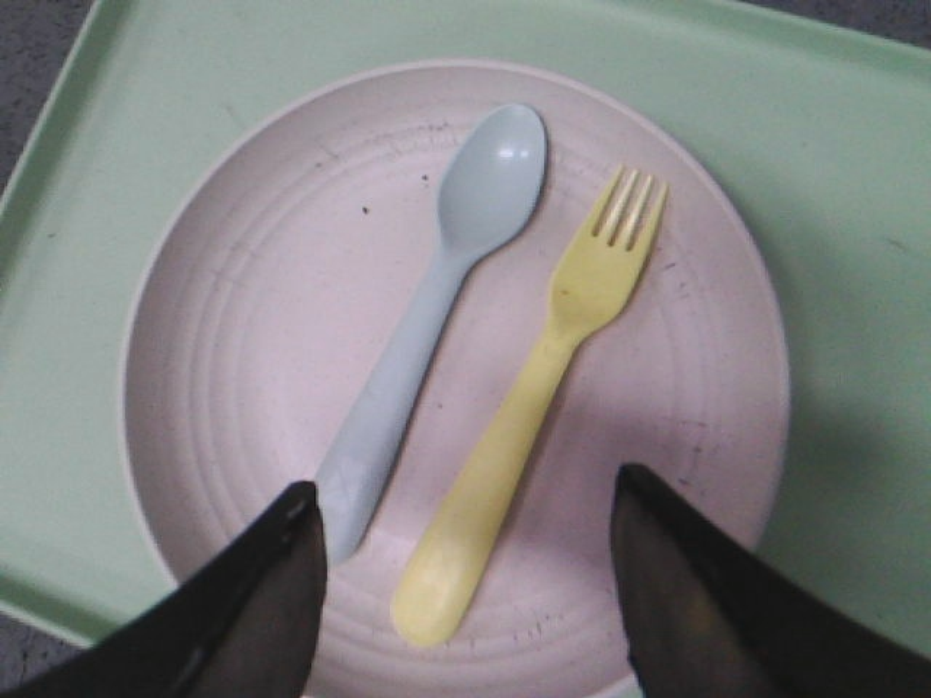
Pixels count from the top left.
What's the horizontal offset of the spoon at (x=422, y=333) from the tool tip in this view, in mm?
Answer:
Left: 16 mm.
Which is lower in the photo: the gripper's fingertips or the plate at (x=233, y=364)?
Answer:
The gripper's fingertips.
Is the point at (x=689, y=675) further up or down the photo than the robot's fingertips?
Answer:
Down.
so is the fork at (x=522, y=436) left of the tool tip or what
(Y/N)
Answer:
N.
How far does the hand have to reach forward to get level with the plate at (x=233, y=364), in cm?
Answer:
About 11.8 cm.
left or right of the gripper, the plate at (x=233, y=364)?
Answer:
Left.
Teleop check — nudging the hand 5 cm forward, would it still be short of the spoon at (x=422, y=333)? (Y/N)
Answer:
Y.
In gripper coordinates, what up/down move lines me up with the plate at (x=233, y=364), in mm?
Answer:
Down: 21 mm.
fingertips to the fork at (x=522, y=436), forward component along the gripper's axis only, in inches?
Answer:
About 3.7 in.
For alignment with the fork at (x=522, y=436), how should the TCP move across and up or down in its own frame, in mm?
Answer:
Right: 15 mm, down: 35 mm.
